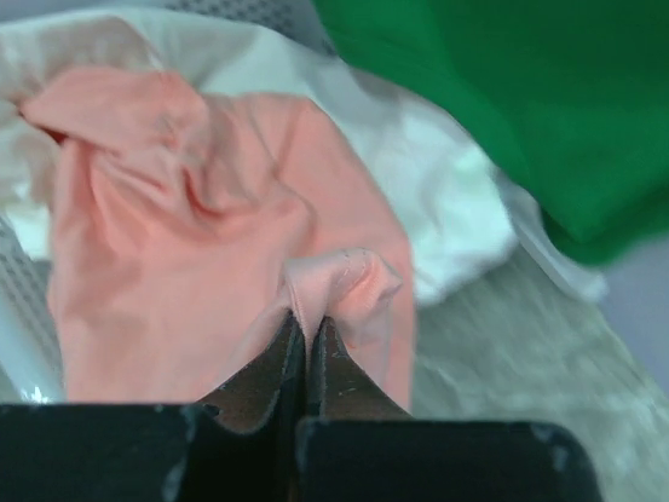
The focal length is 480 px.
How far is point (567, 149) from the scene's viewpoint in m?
0.27

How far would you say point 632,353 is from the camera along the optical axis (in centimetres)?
42.6

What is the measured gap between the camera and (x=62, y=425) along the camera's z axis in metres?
0.03

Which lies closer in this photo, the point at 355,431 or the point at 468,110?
the point at 355,431

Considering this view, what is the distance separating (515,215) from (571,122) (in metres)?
0.16

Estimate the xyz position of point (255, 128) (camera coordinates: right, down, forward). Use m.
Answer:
(-0.058, -0.090, 0.353)

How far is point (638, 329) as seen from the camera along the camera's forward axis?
16.10 inches

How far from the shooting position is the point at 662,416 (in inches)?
16.35

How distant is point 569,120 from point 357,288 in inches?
7.52

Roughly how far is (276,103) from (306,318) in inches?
10.48

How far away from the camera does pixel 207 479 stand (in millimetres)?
40

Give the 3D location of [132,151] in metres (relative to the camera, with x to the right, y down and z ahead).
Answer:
(-0.118, -0.058, 0.277)

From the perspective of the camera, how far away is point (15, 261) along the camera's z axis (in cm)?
29.7

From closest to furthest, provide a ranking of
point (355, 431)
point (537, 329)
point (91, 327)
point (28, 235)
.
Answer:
1. point (355, 431)
2. point (91, 327)
3. point (28, 235)
4. point (537, 329)

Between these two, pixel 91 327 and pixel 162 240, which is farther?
pixel 162 240

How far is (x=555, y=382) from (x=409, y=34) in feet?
1.02

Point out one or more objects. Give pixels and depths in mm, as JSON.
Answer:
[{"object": "salmon-pink garment", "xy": [191, 218], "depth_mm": 299}, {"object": "white cloth", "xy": [432, 182], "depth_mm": 327}]

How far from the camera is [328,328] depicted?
0.13 m
